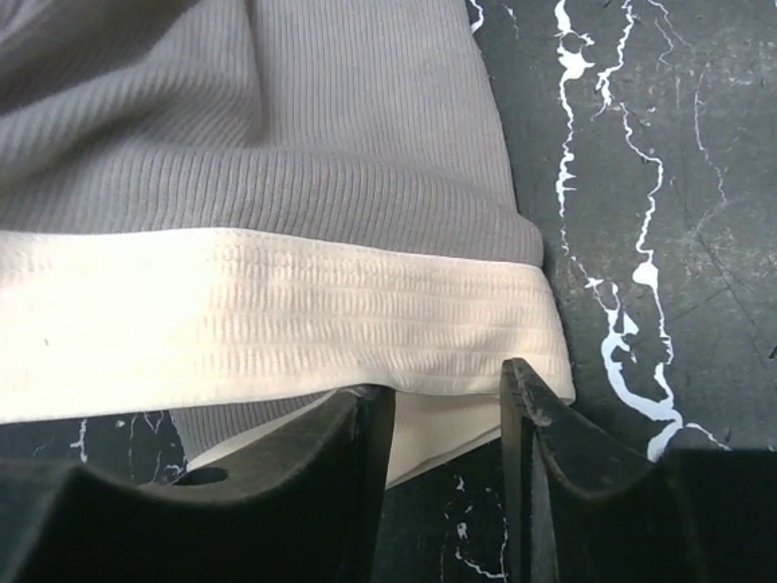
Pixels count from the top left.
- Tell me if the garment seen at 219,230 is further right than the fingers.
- no
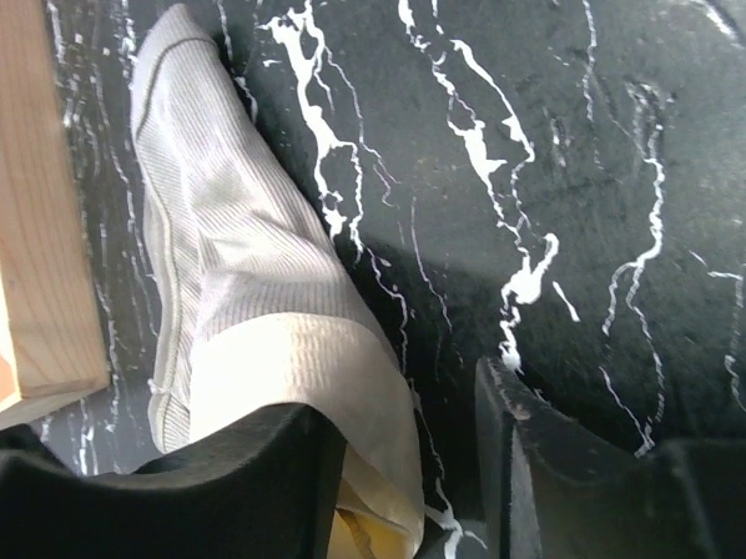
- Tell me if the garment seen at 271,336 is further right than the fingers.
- no
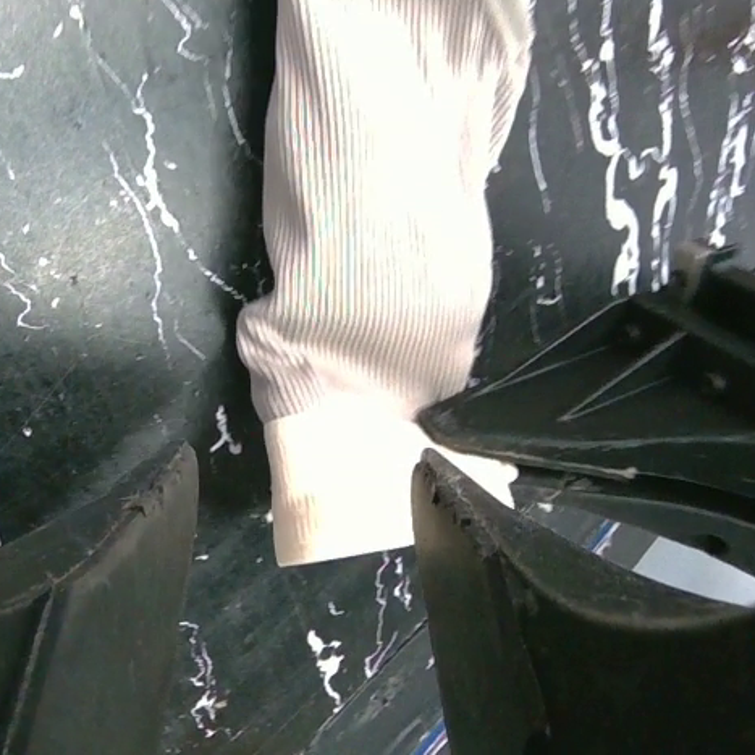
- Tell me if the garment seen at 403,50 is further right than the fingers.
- yes
